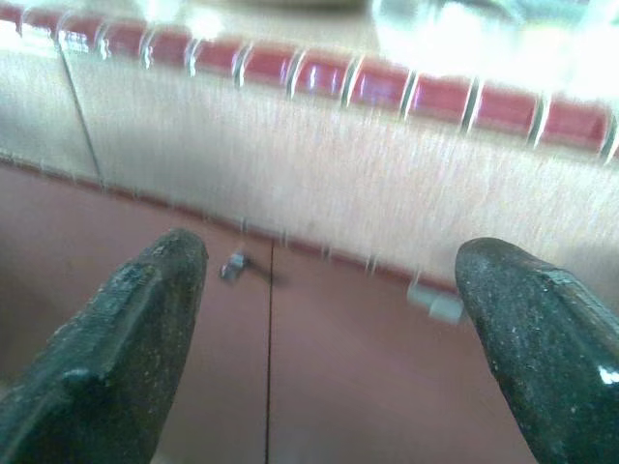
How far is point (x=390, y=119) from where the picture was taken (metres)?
0.133

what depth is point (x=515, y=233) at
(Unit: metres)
0.140

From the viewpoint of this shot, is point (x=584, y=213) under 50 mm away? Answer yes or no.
no

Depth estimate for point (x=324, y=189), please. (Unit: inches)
6.3

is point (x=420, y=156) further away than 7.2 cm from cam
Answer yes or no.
yes

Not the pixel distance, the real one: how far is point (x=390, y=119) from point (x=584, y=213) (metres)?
0.071

